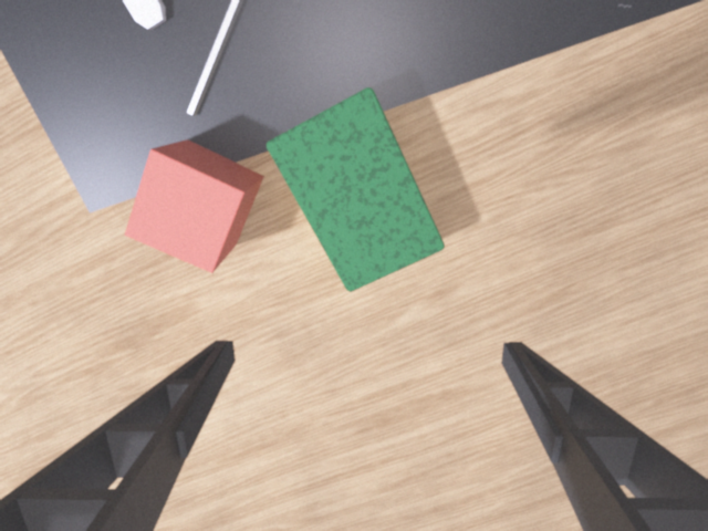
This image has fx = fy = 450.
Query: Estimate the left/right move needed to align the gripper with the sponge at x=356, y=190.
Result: left: 0.6 cm
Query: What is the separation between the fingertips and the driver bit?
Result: 20.7 cm
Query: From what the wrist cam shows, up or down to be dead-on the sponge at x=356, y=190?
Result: up
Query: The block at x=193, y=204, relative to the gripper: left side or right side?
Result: left
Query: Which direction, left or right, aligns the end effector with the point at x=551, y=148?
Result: right
